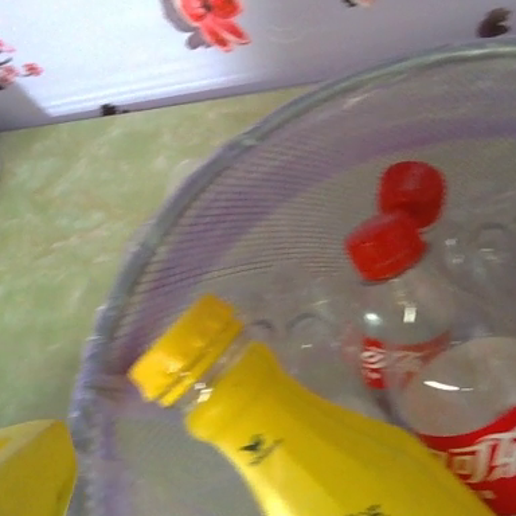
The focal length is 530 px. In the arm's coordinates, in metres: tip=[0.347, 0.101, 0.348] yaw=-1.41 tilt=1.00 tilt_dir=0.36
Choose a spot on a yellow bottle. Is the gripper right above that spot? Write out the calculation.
Yellow bottle: pixel (324, 462)
Going straight down, the gripper lands at: (399, 486)
Offset right in the image ≈ -0.023 m
Offset up in the image ≈ 0.007 m
Image right, in the arm's axes = (cos(yaw), sin(yaw)) = (cos(-1.41), sin(-1.41)) = (0.160, -0.987)
Image up, in the arm's axes = (-sin(yaw), cos(yaw)) = (0.987, 0.160)
Move = offset right * image right + offset up * image up = -0.023 * (0.160, -0.987) + 0.007 * (0.987, 0.160) = (0.003, 0.024) m
New position = tip + move = (0.347, 0.101) + (0.003, 0.024) = (0.350, 0.125) m
Distance to move = sqrt(0.003^2 + 0.024^2) = 0.024 m
Lined up (within 0.02 m)? 0.024 >= 0.02, so no
